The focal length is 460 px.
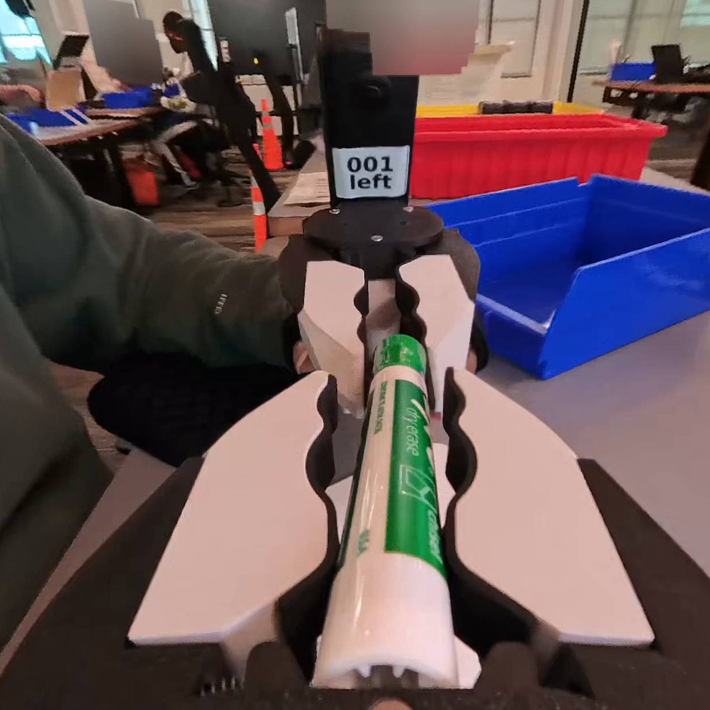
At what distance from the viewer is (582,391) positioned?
0.362 meters

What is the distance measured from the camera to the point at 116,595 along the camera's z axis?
67 millimetres

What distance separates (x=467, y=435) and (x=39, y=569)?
27.9 centimetres

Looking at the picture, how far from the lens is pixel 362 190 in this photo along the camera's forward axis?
0.265 m

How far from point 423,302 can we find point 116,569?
0.490 feet

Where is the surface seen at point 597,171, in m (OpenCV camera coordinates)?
(0.412, -0.302, 0.788)

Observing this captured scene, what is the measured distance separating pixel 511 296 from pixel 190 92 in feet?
2.566

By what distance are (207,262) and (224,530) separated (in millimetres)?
365

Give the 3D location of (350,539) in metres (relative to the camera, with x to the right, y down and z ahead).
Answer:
(-0.001, 0.029, 0.069)

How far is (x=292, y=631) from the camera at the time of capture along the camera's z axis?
6.7cm

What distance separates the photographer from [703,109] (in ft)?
14.638

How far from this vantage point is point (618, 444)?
0.305 metres

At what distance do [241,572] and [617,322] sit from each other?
40.1 centimetres

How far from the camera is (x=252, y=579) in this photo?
2.66 inches

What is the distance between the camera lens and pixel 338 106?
8.97 inches

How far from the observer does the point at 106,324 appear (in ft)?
1.339

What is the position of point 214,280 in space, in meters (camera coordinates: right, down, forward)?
(-0.113, -0.056, 0.398)
